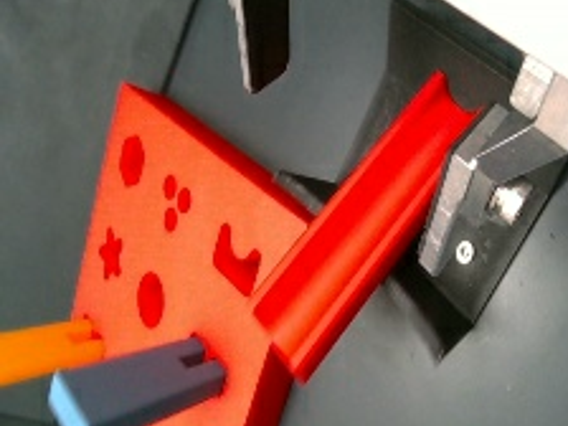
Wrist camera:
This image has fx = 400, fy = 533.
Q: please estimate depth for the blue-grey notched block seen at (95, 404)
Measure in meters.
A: 0.217m.
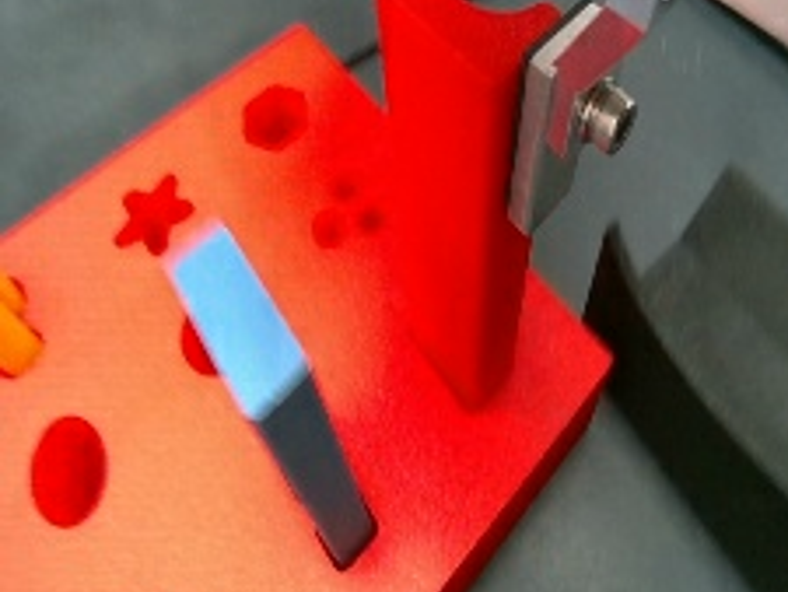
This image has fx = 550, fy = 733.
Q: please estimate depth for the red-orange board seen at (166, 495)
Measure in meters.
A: 0.208m.
